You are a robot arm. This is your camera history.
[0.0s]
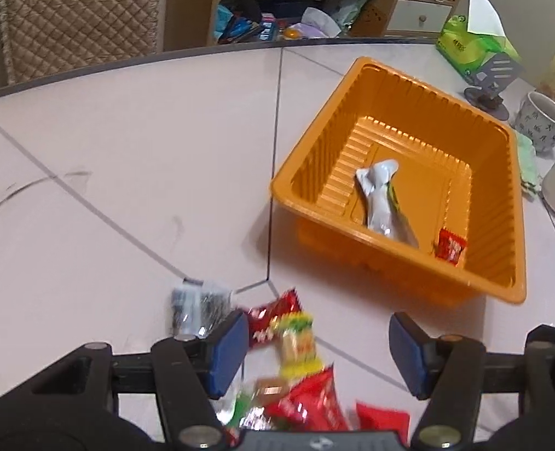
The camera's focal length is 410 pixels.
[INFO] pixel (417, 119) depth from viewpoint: 46.6 centimeters.
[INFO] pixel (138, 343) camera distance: 27.2 centimeters.
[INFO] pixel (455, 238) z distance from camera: 35.8 centimeters.
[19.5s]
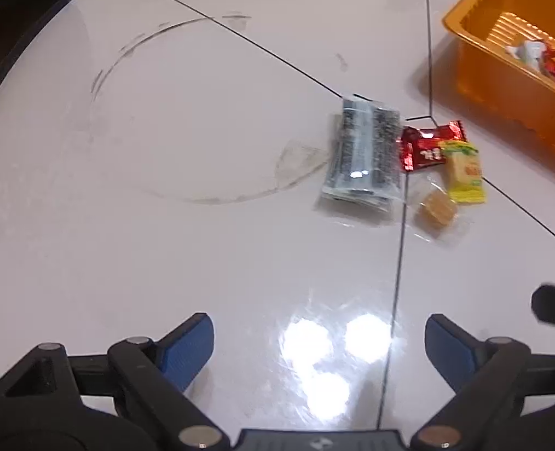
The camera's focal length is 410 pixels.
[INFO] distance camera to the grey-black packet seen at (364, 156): 24.3 centimeters.
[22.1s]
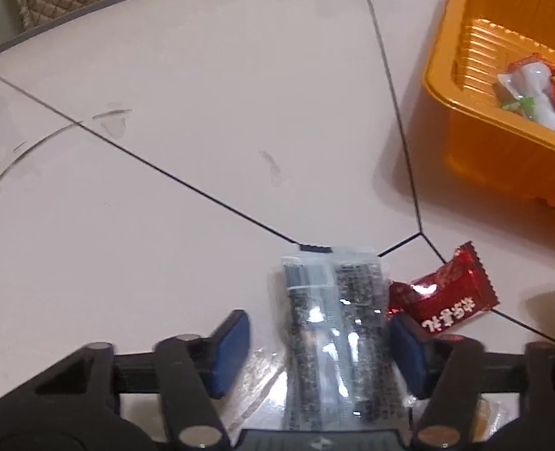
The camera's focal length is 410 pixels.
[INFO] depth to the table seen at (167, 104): 25.2 centimeters.
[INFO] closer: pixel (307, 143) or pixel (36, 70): Pixel (307, 143).
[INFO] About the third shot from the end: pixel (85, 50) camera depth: 93.1 centimeters.
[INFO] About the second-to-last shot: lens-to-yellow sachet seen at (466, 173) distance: 25.0 centimeters.
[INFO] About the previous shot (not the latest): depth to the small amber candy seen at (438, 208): 23.6 centimeters.
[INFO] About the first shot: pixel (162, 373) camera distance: 8.6 centimeters.
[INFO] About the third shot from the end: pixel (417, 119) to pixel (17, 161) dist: 45.3 centimeters.
